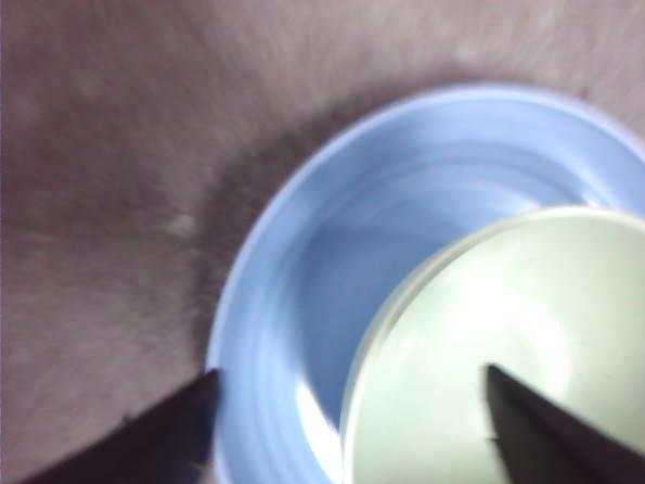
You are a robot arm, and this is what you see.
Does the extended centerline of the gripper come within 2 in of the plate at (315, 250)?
yes
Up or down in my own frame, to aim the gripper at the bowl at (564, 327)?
down
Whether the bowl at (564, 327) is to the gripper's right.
yes
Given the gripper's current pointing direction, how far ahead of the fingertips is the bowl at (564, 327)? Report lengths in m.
~0.068 m
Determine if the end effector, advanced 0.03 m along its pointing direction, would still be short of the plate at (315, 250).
yes
